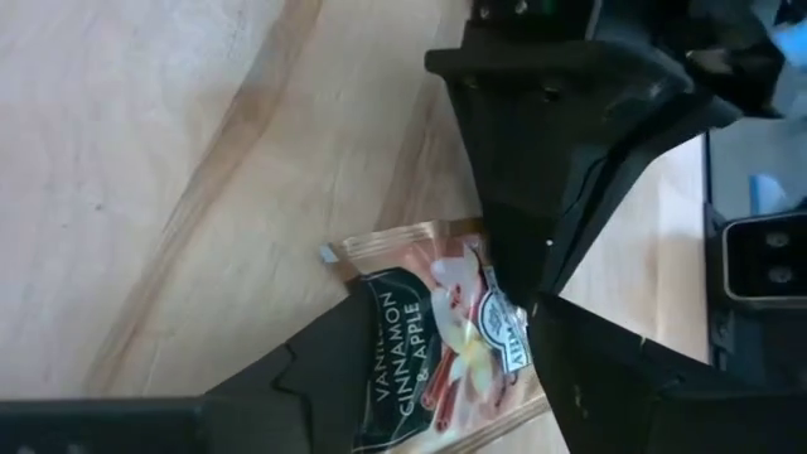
Input: How far away from the viewer does the beige tea sachet @ column 434, row 347 sit, in m?
Output: Roughly 0.098 m.
Input: What move in the plane at right angles to the fingers makes the tool tip face the beige tea sachet @ column 434, row 347 head-on, in m?
Output: Left: 0.004 m, then down: 0.004 m.
